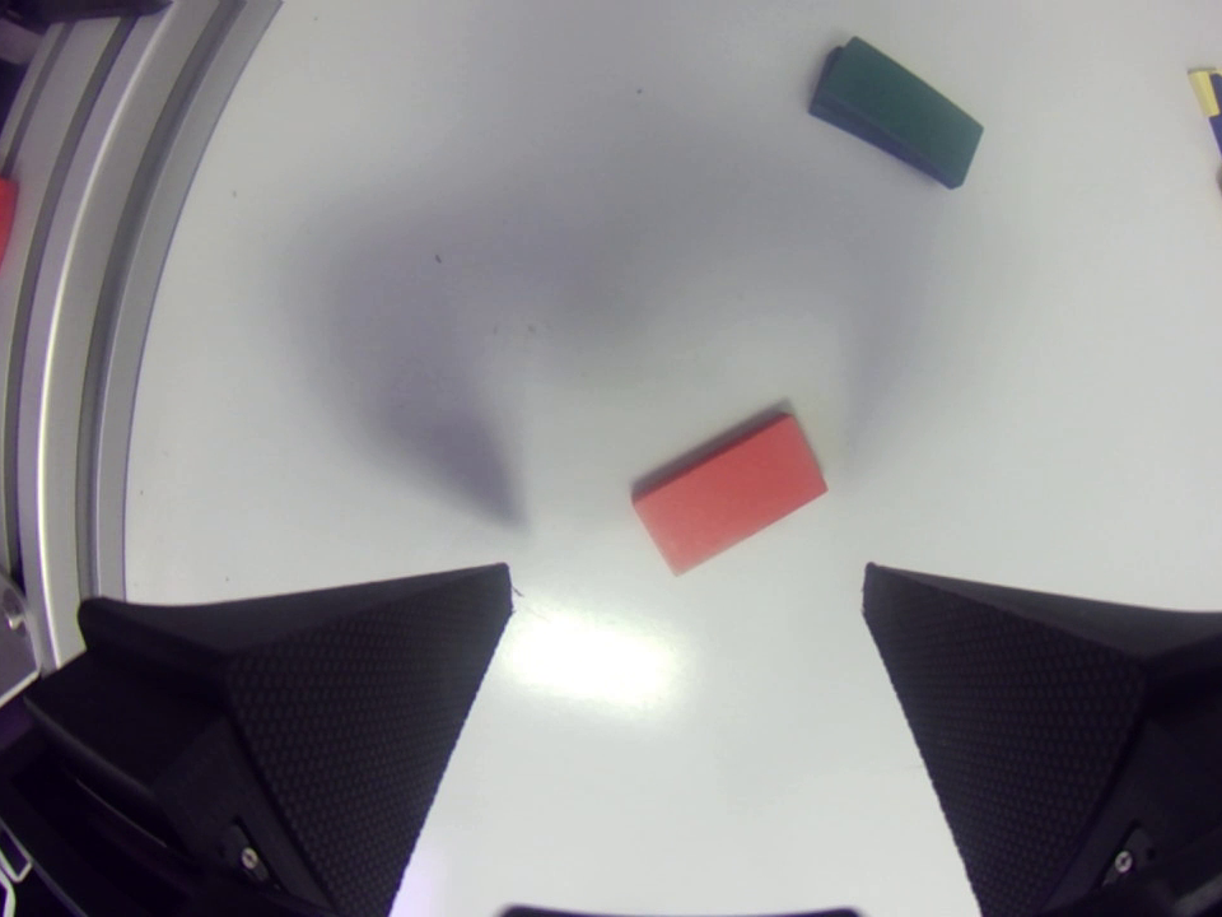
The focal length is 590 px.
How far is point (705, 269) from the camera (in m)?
0.130
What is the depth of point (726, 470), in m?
0.132
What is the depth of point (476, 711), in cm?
13.7
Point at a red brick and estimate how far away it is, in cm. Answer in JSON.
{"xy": [730, 489], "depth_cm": 13.3}
